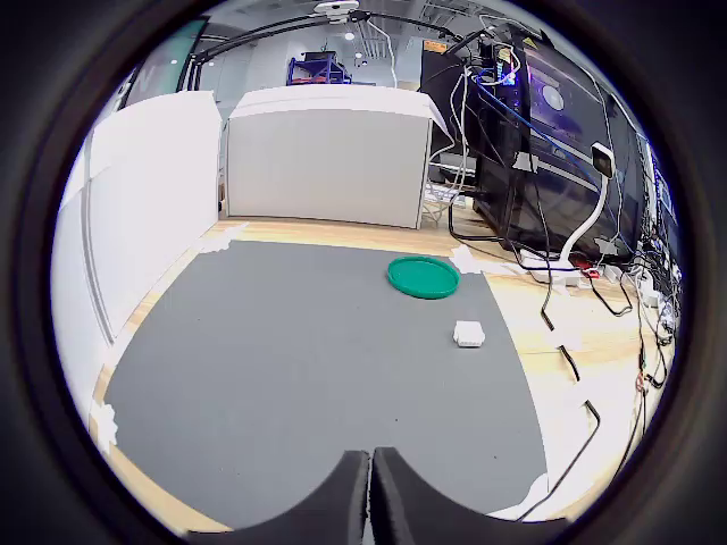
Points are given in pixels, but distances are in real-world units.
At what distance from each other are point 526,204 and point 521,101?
0.188m

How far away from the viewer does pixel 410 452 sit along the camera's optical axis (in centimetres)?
18.3

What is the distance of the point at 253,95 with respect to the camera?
441 millimetres

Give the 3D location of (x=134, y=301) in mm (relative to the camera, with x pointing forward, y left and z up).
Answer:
(273, 281, -24)

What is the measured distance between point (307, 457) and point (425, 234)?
1.324ft

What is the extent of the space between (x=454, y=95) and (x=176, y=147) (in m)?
0.515

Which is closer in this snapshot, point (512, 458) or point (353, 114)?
point (512, 458)

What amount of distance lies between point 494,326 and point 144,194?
0.432 m

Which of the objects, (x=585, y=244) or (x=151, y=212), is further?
(x=585, y=244)

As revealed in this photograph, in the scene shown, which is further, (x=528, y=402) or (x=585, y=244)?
(x=585, y=244)

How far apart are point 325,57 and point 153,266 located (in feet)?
12.829

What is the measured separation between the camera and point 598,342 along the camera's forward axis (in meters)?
0.279

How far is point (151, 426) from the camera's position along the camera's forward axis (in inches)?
6.06

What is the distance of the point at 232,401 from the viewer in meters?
0.205

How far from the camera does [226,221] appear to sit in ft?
1.659

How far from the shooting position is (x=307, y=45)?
326.7cm

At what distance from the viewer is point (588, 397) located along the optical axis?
20.6 centimetres

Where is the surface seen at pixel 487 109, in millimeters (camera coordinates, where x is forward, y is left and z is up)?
(475, -232, 330)

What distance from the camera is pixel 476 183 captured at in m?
0.627

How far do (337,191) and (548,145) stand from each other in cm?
37.1

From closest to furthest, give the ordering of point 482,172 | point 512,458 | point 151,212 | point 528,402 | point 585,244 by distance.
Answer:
point 512,458 < point 528,402 < point 151,212 < point 585,244 < point 482,172

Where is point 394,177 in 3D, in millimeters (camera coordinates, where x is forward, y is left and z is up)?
(476, -43, 160)

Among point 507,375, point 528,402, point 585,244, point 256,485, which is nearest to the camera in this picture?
point 256,485
